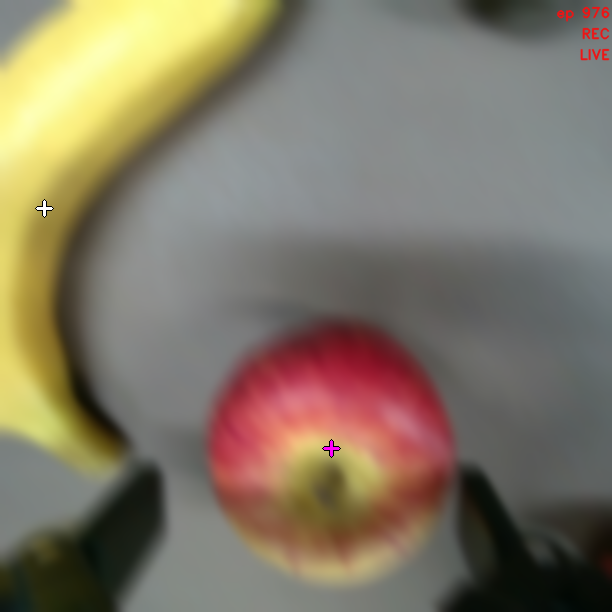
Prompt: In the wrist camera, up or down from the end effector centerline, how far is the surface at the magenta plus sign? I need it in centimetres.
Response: 2.9 cm up

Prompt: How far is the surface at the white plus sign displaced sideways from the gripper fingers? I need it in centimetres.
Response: 8.1 cm left

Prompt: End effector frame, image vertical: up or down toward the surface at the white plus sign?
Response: up

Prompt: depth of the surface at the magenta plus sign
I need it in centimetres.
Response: 12.9 cm

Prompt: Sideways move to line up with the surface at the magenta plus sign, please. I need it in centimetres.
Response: 0.8 cm right

